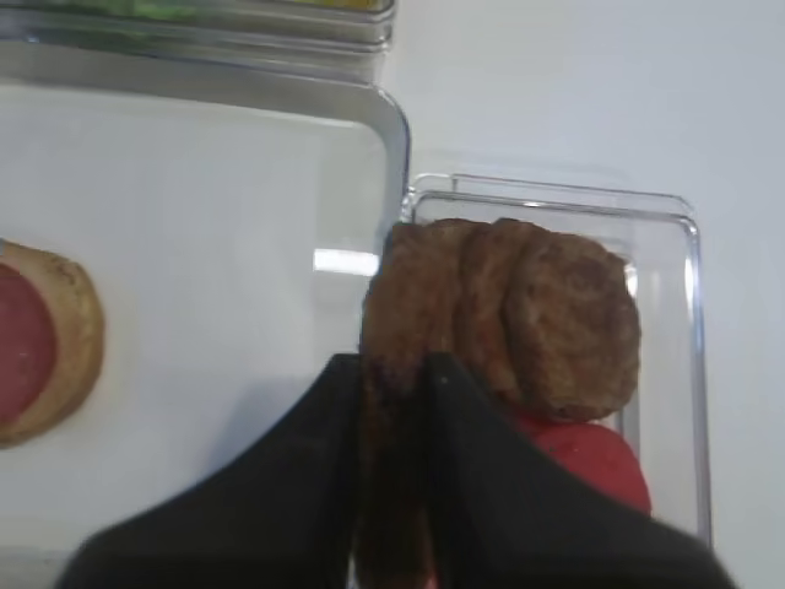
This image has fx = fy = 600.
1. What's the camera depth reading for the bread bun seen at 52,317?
271 mm
